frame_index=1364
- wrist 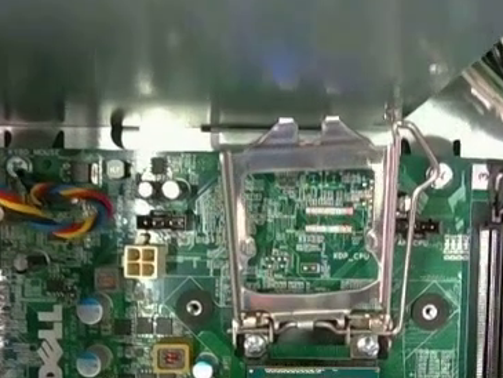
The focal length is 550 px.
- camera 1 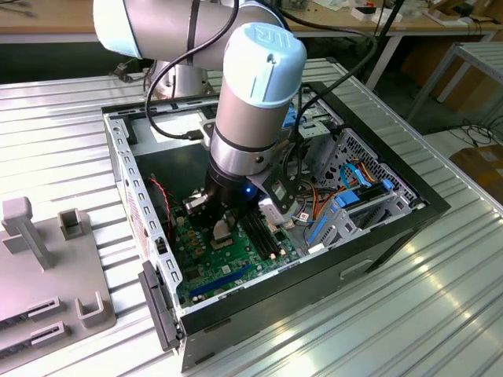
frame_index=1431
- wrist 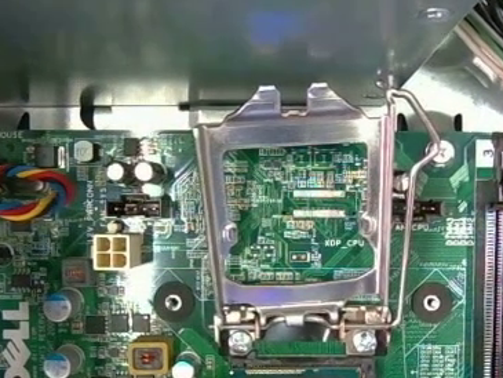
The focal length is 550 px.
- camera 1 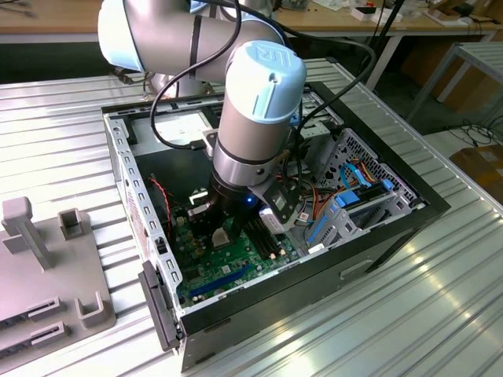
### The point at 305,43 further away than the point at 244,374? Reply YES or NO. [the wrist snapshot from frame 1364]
NO

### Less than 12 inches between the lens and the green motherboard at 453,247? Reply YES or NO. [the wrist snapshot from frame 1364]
YES

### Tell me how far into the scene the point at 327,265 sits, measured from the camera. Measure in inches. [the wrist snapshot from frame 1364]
6.8 inches

